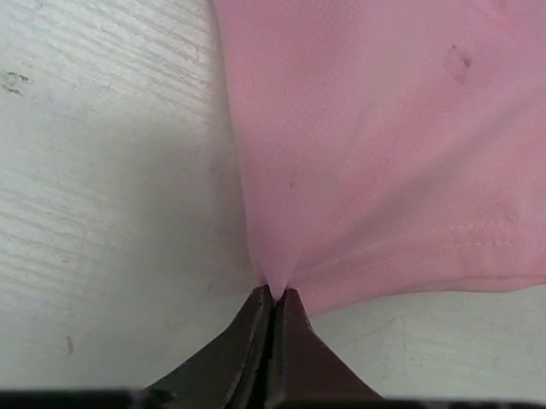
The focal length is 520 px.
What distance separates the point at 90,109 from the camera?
15.5 centimetres

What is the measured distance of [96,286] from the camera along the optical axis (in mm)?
162

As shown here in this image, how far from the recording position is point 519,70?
17.5 centimetres

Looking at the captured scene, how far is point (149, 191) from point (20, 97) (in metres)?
0.044

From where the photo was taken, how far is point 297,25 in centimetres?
16.0

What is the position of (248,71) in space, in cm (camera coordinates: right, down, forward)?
(-0.7, -4.0, 16.0)

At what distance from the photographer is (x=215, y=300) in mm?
170

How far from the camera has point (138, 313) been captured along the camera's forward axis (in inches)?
6.53

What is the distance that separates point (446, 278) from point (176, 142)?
0.102 meters

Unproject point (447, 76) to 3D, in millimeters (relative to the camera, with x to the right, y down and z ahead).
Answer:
(57, -42, 170)

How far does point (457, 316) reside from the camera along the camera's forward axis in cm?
18.8

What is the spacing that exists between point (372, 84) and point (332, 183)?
0.034 m

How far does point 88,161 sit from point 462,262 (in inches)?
5.00

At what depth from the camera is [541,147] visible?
0.180 metres

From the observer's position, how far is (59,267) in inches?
6.27

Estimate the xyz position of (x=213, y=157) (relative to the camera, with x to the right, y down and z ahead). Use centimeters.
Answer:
(-1.8, -1.4, 16.3)

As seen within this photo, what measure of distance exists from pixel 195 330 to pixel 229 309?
13 mm
